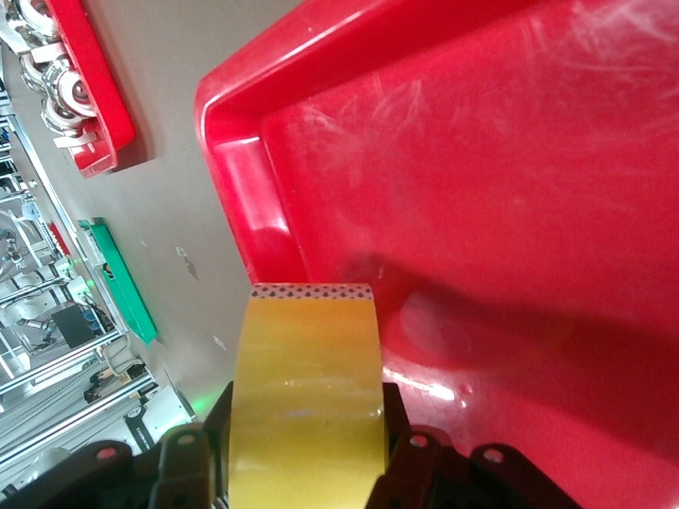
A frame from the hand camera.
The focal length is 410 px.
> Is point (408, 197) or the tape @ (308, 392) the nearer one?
the tape @ (308, 392)
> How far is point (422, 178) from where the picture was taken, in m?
0.160 meters
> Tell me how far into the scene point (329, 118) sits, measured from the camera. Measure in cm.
18.6 centimeters
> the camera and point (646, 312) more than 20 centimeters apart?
nope
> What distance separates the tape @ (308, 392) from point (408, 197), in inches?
3.4 inches
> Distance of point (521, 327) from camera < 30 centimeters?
yep
